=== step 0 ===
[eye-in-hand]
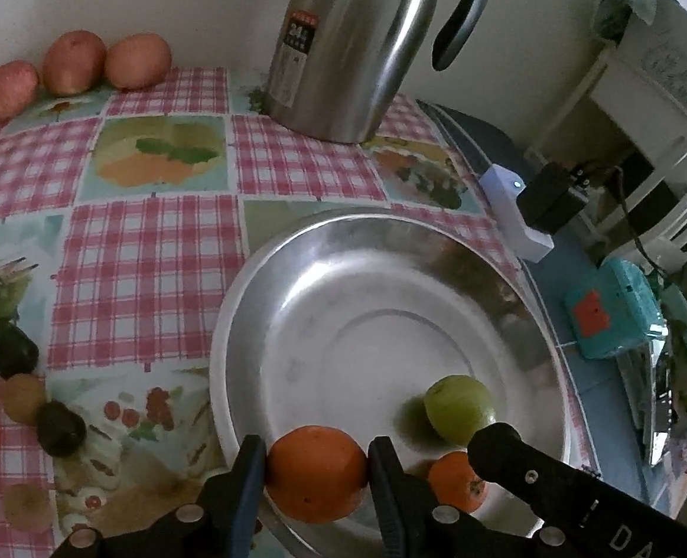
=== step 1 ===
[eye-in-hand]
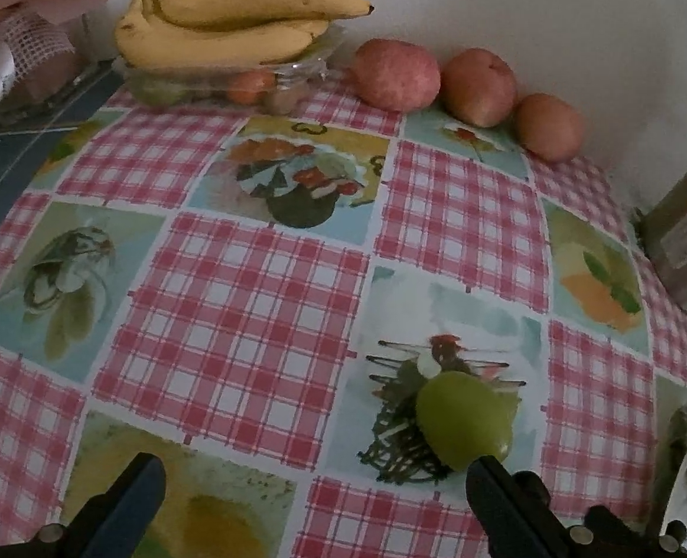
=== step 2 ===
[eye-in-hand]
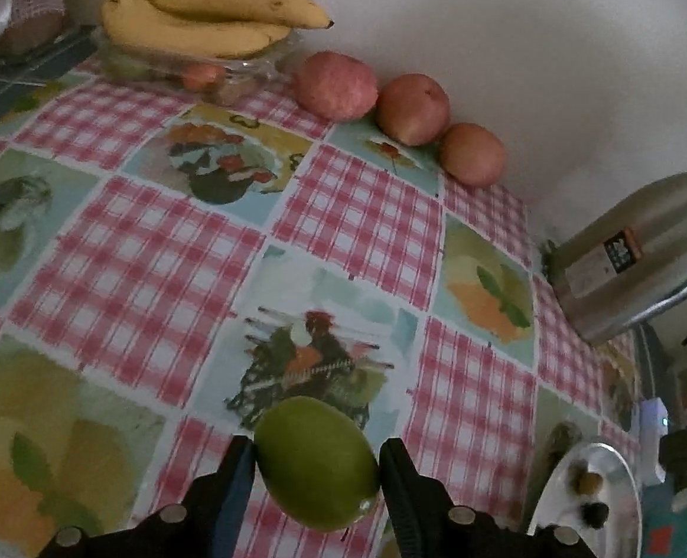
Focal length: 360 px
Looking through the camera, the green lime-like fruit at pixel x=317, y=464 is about 9.9 centimeters away.
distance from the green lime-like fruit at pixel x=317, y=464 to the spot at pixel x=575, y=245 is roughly 37.4 centimeters
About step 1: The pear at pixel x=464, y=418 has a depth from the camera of 13.7 centimeters.
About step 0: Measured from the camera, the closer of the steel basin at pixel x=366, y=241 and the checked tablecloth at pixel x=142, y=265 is the checked tablecloth.
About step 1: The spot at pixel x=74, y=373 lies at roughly 14.9 centimeters from the camera.
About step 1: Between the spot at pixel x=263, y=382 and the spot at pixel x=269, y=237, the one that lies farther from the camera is the spot at pixel x=269, y=237.
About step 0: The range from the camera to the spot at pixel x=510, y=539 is 6.2 centimeters.
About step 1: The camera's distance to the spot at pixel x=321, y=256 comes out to 20.5 centimeters.
